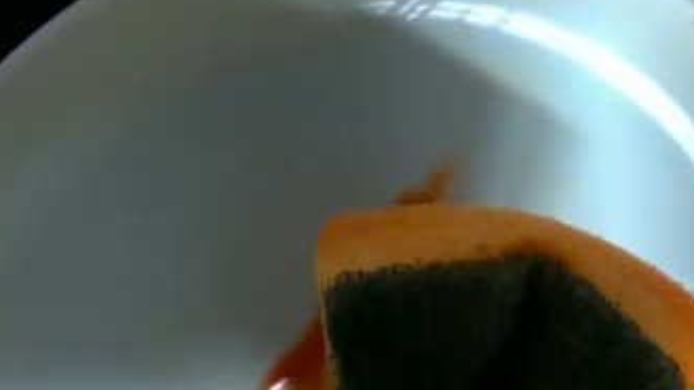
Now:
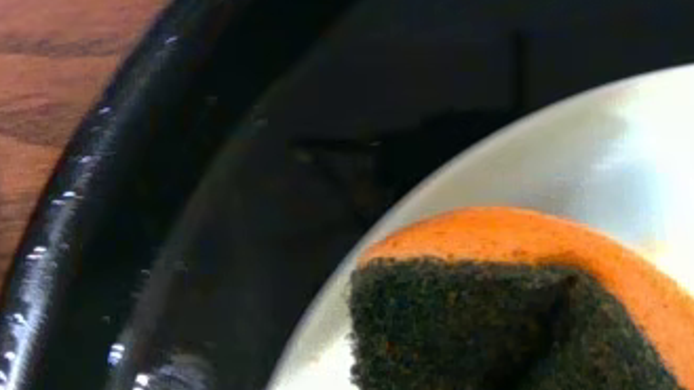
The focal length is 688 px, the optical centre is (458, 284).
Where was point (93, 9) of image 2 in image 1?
out of view
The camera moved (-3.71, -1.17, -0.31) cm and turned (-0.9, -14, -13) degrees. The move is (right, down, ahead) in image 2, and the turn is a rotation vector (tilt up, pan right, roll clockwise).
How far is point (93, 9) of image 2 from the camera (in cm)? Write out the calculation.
Same point in image 1: out of view, so can't triangulate
Estimated depth ≈ 13.1 cm
